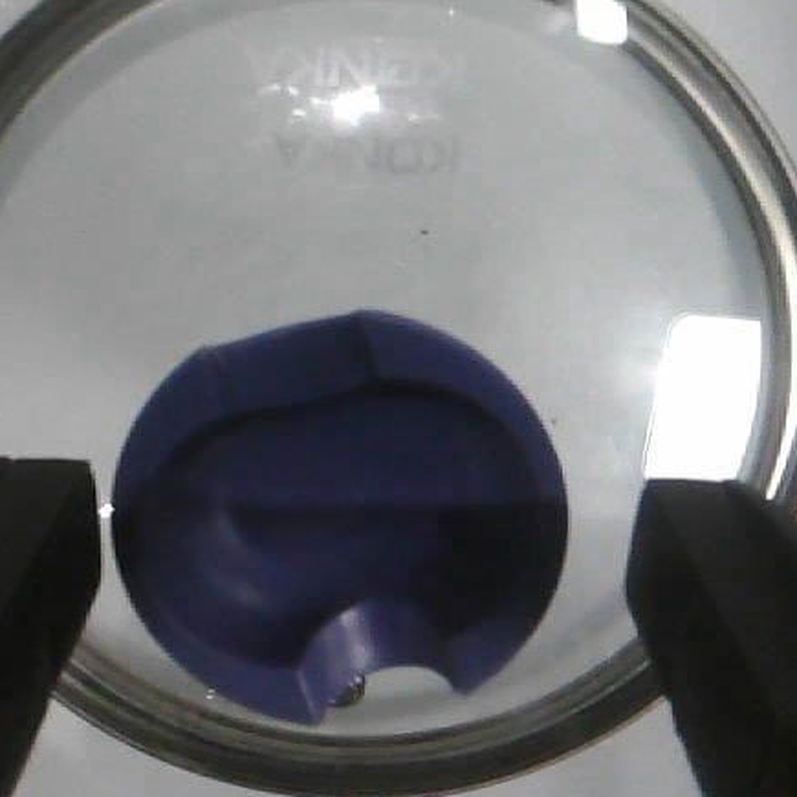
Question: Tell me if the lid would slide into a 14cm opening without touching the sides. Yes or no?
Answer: yes

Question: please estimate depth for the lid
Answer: Somewhere near 11.3cm.

